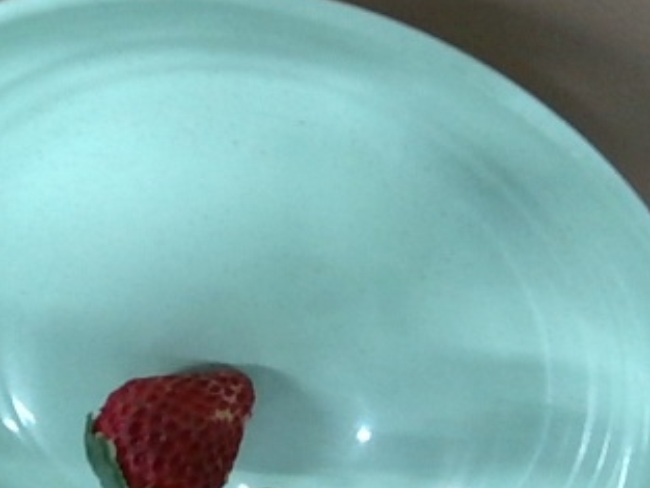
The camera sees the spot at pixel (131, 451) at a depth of 6 in.
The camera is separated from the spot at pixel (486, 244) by 6 in.
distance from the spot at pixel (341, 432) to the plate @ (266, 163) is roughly 3 in
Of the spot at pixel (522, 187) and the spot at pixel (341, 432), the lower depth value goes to the spot at pixel (522, 187).
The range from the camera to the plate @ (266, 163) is 6 in.
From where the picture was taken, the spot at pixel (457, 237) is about 6 in away.
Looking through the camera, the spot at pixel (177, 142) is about 6 in away.
